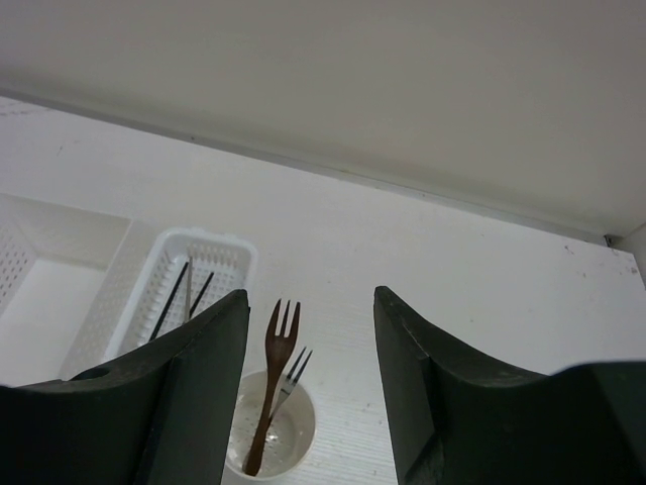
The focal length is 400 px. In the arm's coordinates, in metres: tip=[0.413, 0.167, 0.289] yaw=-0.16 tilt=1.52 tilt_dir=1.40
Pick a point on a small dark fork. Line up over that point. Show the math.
Small dark fork: pixel (279, 346)
Where the gripper would land: (268, 441)
Gap right in the picture: about -0.001 m
Gap up in the picture: about 0.049 m
Picture right, in the arm's axes = (cos(yaw), sin(yaw)) = (cos(-0.16), sin(-0.16)) = (0.987, -0.159)
Picture up, in the arm's axes = (-sin(yaw), cos(yaw)) = (0.159, 0.987)
Move = gap right * picture right + gap up * picture up = -0.001 * (0.987, -0.159) + 0.049 * (0.159, 0.987) = (0.007, 0.049) m
New position = tip + move = (0.413, 0.167) + (0.007, 0.049) = (0.420, 0.216) m
Distance to move = sqrt(0.007^2 + 0.049^2) = 0.049 m
Lined up before moving (within 0.02 m)? 0.049 >= 0.02, so no
